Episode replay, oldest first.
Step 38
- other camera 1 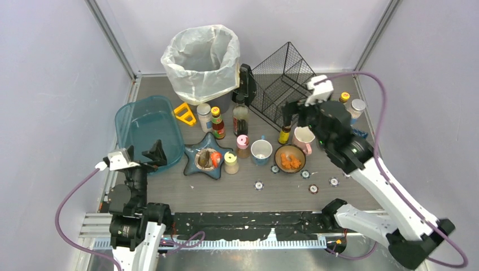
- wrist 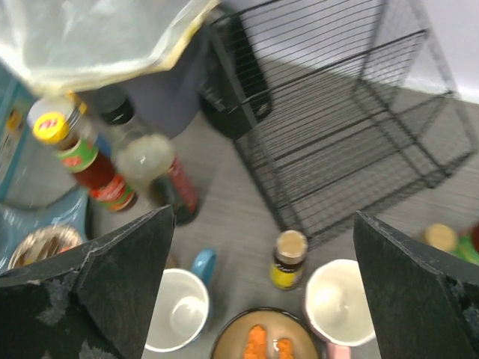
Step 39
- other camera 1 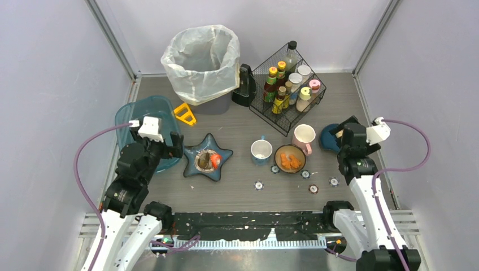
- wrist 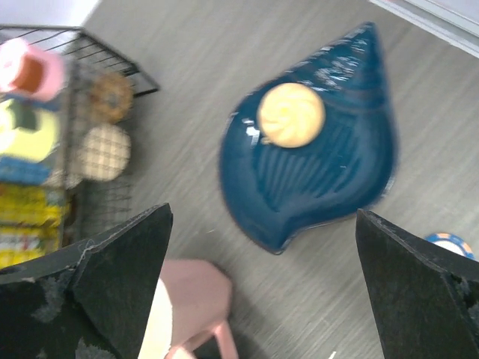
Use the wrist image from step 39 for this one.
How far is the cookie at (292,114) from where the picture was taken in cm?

27.7 centimetres

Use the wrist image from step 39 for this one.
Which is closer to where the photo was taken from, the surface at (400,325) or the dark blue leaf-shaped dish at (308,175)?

The surface at (400,325)

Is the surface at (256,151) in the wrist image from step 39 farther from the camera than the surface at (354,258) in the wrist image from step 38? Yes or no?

No

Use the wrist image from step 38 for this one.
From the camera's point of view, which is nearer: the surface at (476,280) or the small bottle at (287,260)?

The surface at (476,280)

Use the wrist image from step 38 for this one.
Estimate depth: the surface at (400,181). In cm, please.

49.5 centimetres

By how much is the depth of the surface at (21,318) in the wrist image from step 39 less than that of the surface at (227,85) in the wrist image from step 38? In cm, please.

41.5 centimetres

